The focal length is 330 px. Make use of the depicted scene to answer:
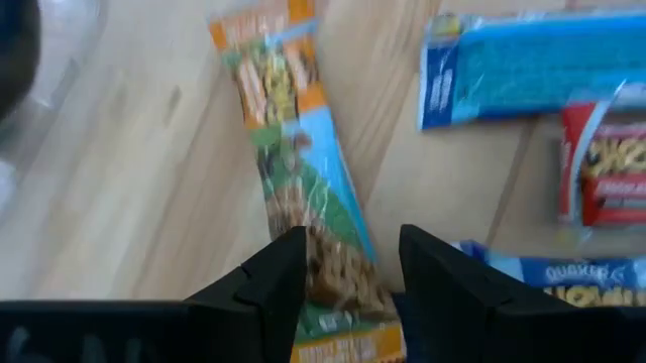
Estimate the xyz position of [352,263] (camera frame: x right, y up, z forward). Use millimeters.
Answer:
(9, -26, 109)

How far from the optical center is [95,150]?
0.144m

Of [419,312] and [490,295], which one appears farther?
[419,312]

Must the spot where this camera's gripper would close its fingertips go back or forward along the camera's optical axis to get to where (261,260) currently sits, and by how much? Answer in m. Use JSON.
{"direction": "back", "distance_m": 0.032}

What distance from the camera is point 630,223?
0.099m

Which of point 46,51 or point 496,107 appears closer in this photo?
point 496,107

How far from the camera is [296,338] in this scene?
4.26 inches

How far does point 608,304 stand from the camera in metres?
0.092

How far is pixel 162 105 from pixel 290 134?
0.219ft

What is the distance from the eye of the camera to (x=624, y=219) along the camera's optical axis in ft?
0.322

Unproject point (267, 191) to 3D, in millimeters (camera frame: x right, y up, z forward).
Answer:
(-20, -2, 116)

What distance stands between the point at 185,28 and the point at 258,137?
0.071 meters

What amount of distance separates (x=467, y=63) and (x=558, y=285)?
77 mm

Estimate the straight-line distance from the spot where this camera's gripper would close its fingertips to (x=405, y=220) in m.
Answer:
0.023

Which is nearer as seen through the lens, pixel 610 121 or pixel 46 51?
pixel 610 121

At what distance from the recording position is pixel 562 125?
0.106 metres

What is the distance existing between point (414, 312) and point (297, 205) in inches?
1.97

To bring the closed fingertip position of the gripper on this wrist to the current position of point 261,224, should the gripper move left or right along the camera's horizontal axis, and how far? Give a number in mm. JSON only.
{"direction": "left", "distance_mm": 35}

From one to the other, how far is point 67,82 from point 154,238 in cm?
8.8

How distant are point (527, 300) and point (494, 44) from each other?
90 millimetres

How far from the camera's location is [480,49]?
4.44 inches

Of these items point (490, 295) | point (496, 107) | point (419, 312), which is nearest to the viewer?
point (490, 295)

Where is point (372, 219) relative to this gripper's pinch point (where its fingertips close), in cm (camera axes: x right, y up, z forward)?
(0.8, 0.6, 1.3)

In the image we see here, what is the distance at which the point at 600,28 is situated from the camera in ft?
0.343

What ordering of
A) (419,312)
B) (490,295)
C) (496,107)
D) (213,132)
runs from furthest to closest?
(213,132) → (496,107) → (419,312) → (490,295)

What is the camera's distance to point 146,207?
13.7 cm

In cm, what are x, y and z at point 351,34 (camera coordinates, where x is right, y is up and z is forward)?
(1.1, 6.2, 13.3)
